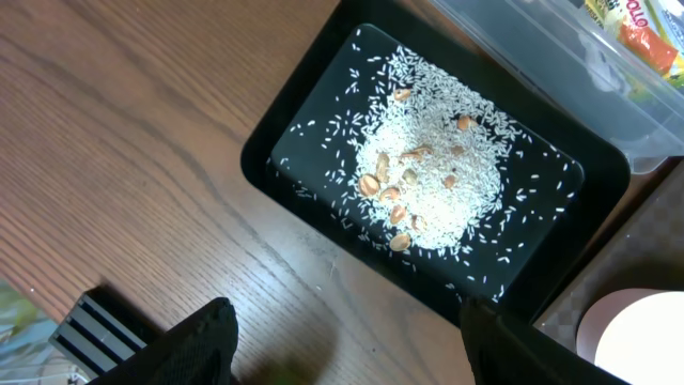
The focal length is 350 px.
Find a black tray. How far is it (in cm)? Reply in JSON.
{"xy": [545, 265], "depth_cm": 29.6}
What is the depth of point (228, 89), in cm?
32.5
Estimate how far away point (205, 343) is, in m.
0.081
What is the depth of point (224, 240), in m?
0.329
